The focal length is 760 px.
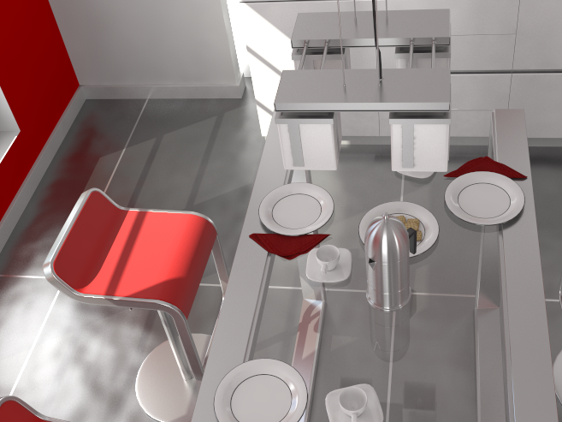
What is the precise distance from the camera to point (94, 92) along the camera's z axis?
445 cm

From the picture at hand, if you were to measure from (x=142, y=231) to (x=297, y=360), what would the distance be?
0.95 metres

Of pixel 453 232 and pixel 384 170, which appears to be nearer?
pixel 453 232

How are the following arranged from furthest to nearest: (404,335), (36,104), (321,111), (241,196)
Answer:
(36,104) → (241,196) → (404,335) → (321,111)

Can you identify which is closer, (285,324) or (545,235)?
(285,324)

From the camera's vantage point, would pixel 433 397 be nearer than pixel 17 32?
Yes

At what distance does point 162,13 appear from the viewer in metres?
4.01

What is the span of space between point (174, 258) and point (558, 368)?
4.89 ft

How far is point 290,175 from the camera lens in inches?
89.6

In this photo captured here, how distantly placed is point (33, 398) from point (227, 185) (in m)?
1.37

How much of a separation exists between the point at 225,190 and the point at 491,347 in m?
2.19

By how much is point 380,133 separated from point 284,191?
385 mm

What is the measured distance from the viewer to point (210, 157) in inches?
156

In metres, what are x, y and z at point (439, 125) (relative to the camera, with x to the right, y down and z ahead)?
(0.27, -0.15, 1.29)

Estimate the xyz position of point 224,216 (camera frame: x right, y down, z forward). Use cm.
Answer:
(-27, 2, 364)

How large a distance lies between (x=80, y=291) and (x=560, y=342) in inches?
70.9

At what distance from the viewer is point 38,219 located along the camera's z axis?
149 inches

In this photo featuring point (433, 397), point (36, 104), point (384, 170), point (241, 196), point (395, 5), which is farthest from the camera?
point (36, 104)

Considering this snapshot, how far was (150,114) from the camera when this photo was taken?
4309mm

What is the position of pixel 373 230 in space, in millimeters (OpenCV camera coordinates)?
(211, 45, 1731)

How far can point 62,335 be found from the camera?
324 cm

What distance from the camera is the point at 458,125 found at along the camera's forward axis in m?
2.35

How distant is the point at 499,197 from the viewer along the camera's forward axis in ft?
6.90
